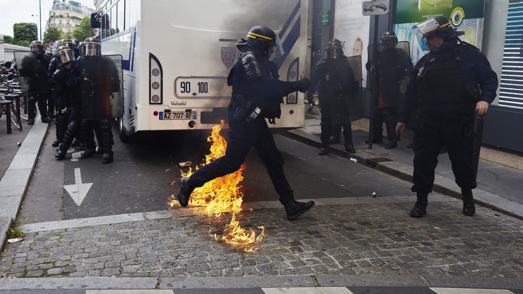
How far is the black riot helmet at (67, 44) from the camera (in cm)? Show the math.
Opposite edges: (58, 44), (74, 47)
Physical size ≈ 30.1 cm
Size in the image = √((74 − 58)² + (47 − 44)²) = 16 px
Focal length ≈ 490 px
Distance = focal length × physical size / size in the image = 490 × 30.1 / 16 = 921.8 cm
